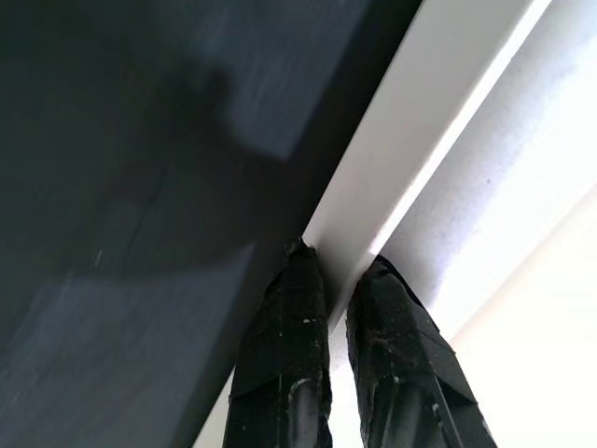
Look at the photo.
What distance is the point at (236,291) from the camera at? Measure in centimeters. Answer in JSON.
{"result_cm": 13.9}
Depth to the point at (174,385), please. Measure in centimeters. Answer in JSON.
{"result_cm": 15.6}
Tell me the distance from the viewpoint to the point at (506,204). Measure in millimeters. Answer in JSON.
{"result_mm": 93}
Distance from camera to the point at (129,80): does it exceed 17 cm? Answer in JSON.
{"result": false}
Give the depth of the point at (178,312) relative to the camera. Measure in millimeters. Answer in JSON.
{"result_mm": 138}
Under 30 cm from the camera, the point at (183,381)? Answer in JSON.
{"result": true}
